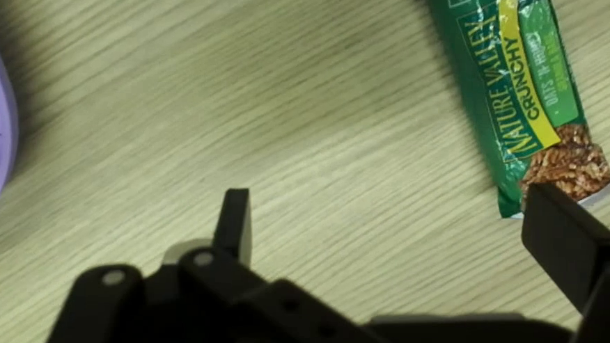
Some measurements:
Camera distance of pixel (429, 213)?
It's roughly 25 centimetres from the lens.
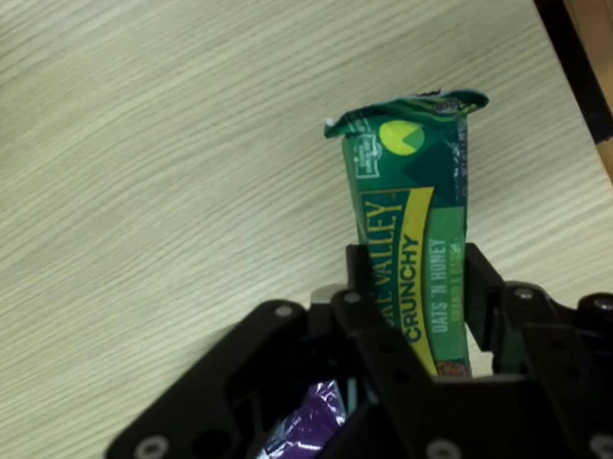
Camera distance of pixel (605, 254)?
It's roughly 26 centimetres from the lens.
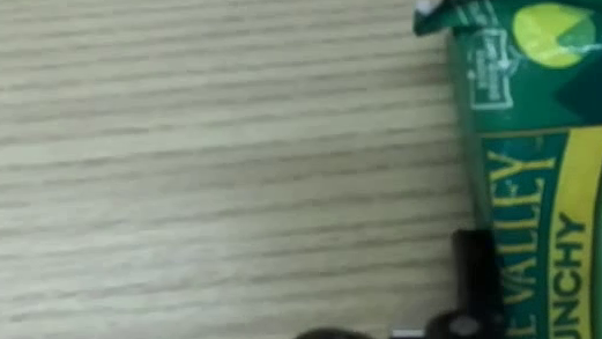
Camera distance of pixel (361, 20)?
It's roughly 17 centimetres from the lens.
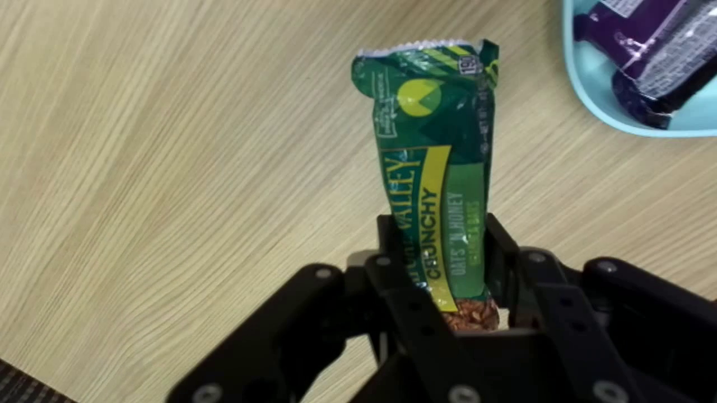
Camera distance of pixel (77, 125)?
It's roughly 31 centimetres from the lens.
